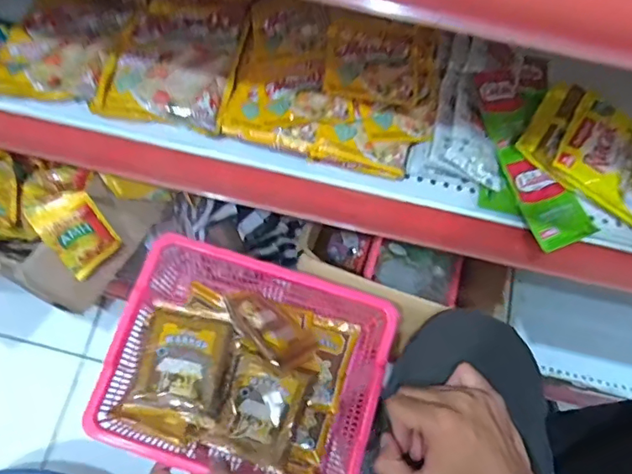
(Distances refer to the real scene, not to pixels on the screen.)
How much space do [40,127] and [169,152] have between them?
12.7 cm

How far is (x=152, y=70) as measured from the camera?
1.679 feet

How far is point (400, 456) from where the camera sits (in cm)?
39.8

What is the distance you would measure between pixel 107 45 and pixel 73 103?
6.7 cm

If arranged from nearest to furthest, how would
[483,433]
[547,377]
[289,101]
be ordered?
[483,433], [289,101], [547,377]

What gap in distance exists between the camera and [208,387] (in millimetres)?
568

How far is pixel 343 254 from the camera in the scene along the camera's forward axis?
861 millimetres

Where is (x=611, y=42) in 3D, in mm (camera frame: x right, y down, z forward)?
(146, -96, 277)

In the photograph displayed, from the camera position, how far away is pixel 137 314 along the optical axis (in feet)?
1.94

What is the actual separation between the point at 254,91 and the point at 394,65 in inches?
5.23

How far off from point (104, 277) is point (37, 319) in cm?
31.5

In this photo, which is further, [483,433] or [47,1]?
[47,1]

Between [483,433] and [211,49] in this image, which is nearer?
[483,433]

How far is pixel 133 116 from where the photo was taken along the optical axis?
1.647 feet

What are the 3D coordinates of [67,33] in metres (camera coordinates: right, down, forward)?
(-0.248, -0.203, 0.531)

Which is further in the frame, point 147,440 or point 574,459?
point 574,459

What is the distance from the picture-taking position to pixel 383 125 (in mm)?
497

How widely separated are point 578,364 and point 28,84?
85.5 cm

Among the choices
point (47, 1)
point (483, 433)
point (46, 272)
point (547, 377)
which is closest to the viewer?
point (483, 433)

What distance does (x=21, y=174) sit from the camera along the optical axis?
664mm

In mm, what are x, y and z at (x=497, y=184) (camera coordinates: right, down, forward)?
(164, -47, 497)

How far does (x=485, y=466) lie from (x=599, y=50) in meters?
0.27

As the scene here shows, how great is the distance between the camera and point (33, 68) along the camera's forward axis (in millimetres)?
513
